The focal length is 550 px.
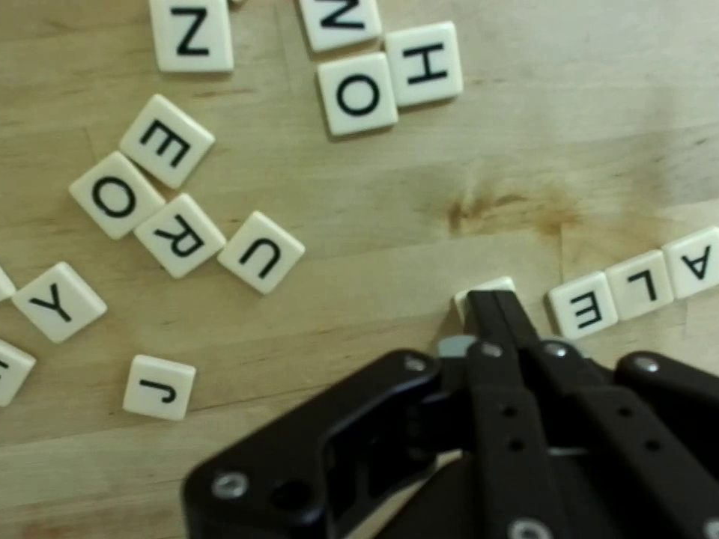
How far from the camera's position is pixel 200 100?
5.93 inches

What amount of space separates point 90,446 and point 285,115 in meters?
0.125

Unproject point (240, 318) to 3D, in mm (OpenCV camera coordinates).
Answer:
(-37, 15, 172)

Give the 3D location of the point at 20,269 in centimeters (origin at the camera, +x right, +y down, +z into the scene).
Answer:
(-9.7, 0.0, 16.4)

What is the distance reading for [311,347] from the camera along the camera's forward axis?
176mm

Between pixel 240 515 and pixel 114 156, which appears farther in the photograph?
pixel 114 156

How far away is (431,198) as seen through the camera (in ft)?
0.530

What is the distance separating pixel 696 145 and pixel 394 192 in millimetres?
91

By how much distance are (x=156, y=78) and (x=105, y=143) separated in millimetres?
23

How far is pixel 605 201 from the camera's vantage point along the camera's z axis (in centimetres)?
16.4

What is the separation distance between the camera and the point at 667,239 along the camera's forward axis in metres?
0.168

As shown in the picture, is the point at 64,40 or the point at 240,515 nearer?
the point at 240,515

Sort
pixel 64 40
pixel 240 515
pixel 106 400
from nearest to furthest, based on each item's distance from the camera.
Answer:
pixel 240 515 < pixel 64 40 < pixel 106 400

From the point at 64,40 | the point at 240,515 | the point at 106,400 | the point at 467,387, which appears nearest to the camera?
the point at 240,515

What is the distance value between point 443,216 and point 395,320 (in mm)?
36

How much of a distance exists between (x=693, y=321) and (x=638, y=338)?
1.9 centimetres

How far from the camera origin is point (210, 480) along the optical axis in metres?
0.088

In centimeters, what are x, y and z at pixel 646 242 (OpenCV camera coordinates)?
(9.0, -0.8, 16.8)

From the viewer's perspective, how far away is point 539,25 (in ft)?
0.482

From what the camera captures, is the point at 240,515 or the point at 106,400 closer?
the point at 240,515

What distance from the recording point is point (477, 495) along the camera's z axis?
7.6cm

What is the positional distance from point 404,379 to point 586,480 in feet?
0.132

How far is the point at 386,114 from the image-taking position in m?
0.149
